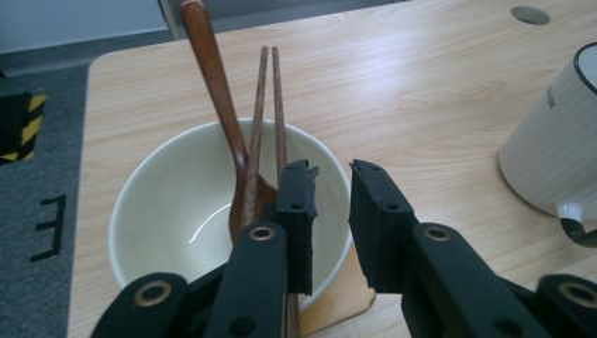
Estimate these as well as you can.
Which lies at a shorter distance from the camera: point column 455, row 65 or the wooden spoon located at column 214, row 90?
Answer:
the wooden spoon located at column 214, row 90
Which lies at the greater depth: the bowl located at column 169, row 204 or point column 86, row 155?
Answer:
point column 86, row 155
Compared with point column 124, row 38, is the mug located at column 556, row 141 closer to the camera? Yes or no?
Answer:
yes
